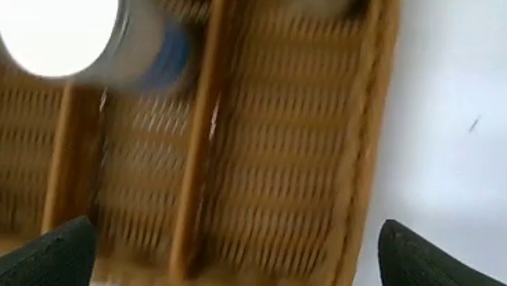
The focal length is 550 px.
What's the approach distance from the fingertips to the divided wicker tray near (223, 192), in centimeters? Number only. 14.2
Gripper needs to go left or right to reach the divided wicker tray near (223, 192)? left
